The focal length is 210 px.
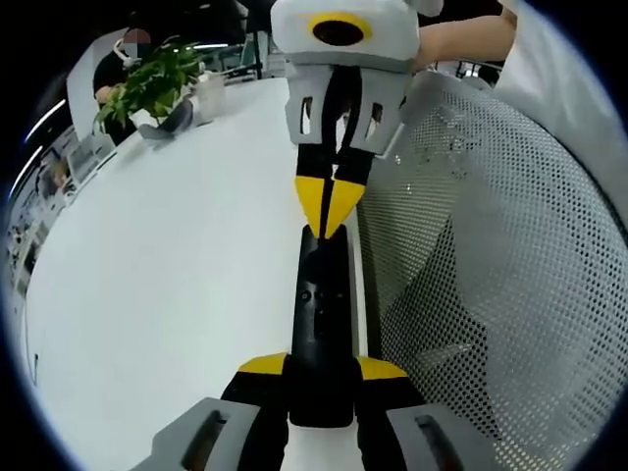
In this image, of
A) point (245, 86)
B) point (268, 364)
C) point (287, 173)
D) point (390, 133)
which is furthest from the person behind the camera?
point (245, 86)

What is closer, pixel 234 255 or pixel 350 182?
pixel 350 182

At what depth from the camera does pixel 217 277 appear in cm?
15.8

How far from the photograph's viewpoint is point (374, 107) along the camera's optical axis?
105 millimetres

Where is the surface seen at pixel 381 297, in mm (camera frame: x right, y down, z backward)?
(49, 39, -171)

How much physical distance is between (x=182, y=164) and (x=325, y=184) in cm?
31.2

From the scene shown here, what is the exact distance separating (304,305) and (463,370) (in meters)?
0.14

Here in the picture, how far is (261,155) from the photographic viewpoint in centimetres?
27.5

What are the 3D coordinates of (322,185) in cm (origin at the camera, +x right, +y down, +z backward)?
(-0.1, -4.4, -13.3)

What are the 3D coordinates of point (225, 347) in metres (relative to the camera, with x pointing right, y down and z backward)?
(-0.071, 0.068, -0.125)

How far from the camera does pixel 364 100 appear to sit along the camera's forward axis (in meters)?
0.10

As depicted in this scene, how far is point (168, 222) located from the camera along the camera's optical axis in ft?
0.64

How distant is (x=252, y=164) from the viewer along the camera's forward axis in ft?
0.85

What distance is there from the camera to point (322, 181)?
0.430 ft

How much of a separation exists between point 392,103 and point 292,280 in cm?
14.5

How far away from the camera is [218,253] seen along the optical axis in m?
0.17

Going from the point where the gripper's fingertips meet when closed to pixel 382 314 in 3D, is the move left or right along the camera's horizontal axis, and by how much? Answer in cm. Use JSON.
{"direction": "right", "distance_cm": 4.9}

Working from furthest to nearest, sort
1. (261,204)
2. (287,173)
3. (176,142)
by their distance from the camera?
(176,142), (287,173), (261,204)

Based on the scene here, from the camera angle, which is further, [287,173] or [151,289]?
[287,173]

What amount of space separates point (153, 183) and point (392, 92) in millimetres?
370

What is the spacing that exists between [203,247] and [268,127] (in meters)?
0.30

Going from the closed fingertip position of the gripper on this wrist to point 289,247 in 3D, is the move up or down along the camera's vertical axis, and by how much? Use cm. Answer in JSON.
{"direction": "up", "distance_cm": 5.5}

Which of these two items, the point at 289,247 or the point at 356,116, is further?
the point at 289,247

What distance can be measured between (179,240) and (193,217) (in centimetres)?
3.4

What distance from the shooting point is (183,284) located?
0.498ft

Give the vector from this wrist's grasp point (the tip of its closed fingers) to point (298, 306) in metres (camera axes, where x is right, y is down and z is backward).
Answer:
(-0.014, -0.015, -0.008)

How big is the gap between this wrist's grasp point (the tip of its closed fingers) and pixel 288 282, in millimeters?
50
